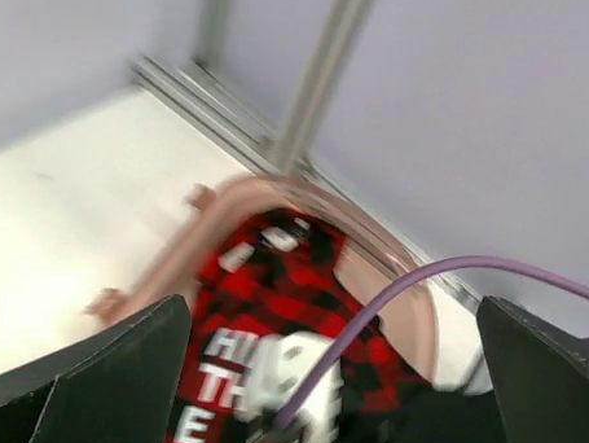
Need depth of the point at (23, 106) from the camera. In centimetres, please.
About 75.0 centimetres.
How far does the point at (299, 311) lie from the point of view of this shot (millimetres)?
About 616 millimetres.
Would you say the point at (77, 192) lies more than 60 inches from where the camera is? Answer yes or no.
No.
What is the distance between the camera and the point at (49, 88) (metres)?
About 0.766 metres.
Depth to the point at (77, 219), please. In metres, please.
About 0.705 metres.
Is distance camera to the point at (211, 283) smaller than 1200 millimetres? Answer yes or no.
Yes.
